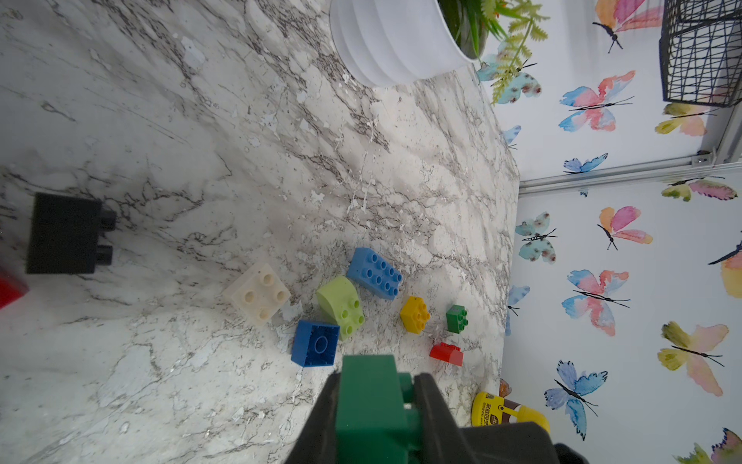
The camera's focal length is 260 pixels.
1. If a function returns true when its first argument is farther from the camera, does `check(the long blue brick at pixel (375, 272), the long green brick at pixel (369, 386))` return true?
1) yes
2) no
1
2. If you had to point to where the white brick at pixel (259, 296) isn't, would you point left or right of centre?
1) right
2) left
1
